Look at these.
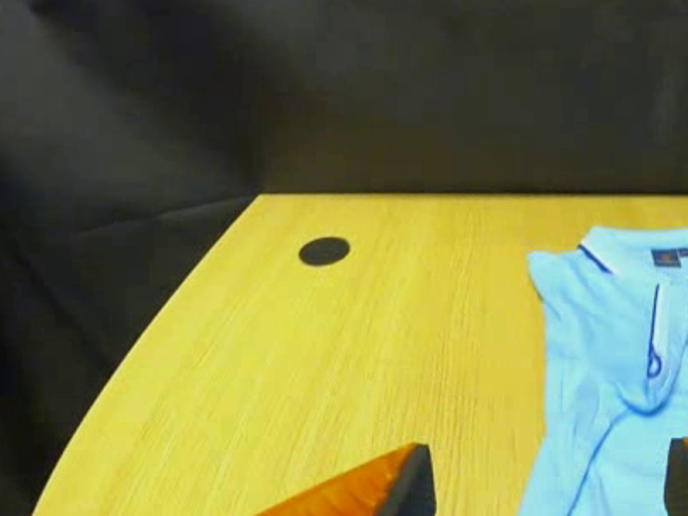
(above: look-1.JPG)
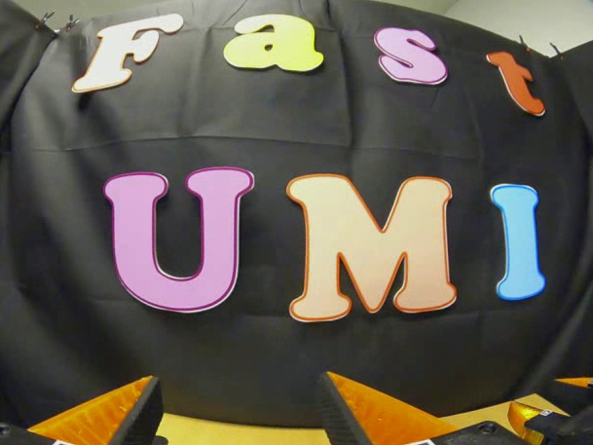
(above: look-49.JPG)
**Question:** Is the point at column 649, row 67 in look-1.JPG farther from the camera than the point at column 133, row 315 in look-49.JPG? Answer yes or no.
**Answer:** No.

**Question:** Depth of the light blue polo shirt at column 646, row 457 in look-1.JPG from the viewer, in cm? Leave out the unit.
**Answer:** 27.3

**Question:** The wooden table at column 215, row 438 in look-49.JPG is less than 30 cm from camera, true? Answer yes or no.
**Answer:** No.

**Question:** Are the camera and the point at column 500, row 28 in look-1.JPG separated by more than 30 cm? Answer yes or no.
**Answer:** Yes.

